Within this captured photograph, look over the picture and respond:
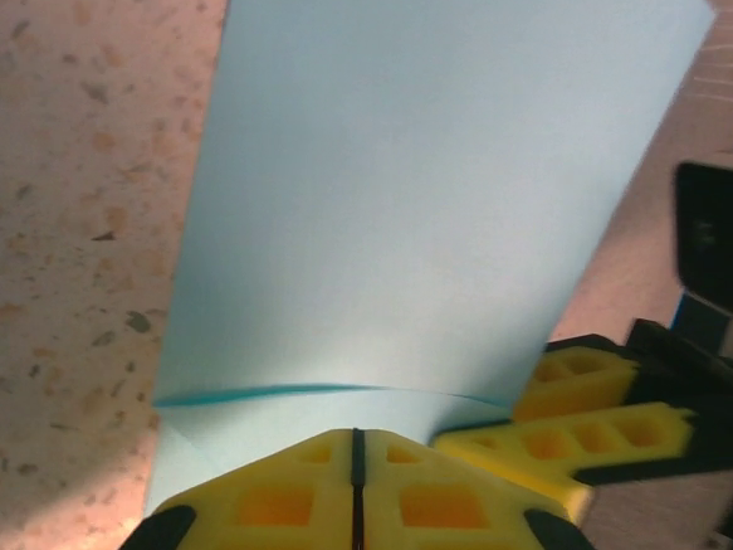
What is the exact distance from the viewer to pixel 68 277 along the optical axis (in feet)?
0.232

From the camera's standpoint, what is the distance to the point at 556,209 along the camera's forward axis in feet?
0.388

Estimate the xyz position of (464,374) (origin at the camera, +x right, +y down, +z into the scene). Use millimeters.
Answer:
(25, 26, 127)

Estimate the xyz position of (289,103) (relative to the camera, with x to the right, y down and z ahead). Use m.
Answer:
(-0.014, -0.031, 0.089)

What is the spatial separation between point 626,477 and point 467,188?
7.2cm

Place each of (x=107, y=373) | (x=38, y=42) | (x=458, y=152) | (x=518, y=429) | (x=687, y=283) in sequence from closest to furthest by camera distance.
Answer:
(x=38, y=42) → (x=107, y=373) → (x=458, y=152) → (x=518, y=429) → (x=687, y=283)

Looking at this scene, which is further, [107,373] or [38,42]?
[107,373]

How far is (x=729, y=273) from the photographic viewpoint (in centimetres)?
13.8

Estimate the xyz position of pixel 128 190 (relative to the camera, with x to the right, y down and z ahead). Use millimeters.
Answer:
(-36, -13, 73)

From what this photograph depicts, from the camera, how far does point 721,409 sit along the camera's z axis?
12.4 centimetres

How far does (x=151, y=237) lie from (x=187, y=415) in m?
0.038

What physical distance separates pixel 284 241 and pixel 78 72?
0.148ft

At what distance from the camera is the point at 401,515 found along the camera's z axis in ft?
0.206

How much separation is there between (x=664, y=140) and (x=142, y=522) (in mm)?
322

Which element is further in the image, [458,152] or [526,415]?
[526,415]

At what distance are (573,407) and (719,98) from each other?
0.338 meters

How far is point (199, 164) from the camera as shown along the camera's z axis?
80 millimetres

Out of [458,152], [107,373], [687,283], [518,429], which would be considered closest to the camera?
[107,373]

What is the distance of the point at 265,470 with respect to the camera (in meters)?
0.072

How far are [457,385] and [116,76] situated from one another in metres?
0.102

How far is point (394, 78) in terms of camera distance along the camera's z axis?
0.319ft

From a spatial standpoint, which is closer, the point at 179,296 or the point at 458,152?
the point at 179,296

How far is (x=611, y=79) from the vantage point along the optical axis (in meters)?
0.110
